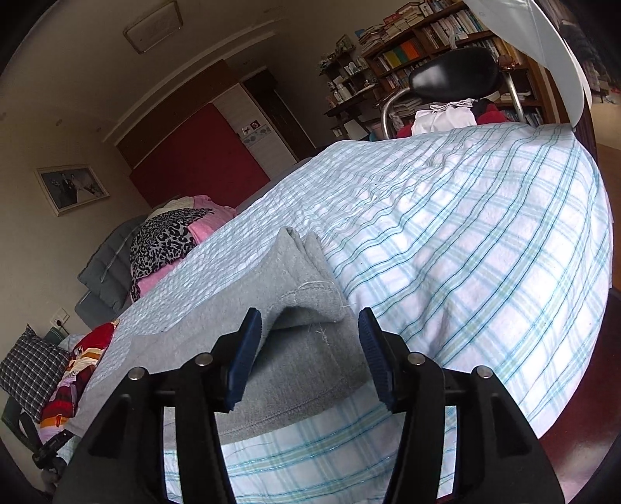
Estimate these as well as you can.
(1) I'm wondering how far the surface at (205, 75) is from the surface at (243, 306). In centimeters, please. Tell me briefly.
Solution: The 3D distance between the surface at (243, 306) and the surface at (205, 75) comes to 451.4 centimeters.
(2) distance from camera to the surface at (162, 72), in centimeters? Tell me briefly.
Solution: From the viewpoint of this photo, the surface at (162, 72) is 243.3 centimeters away.
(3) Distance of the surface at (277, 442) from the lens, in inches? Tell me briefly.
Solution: The depth of the surface at (277, 442) is 5.5 inches.
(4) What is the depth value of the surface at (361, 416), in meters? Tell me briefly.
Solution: From the lens, the surface at (361, 416) is about 0.128 meters away.
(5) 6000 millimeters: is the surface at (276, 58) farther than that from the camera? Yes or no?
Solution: no
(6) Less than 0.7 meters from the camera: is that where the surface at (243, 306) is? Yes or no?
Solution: yes
